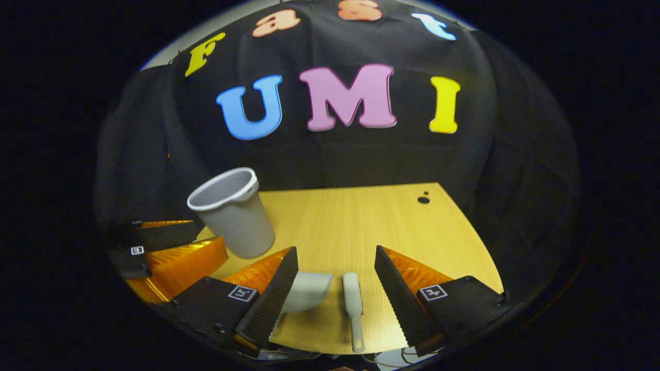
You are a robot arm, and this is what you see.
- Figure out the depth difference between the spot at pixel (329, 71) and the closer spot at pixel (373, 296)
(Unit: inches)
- 2.3 inches
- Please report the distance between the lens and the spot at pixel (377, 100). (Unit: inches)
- 16.1 inches
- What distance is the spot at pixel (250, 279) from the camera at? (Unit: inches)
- 3.3 inches
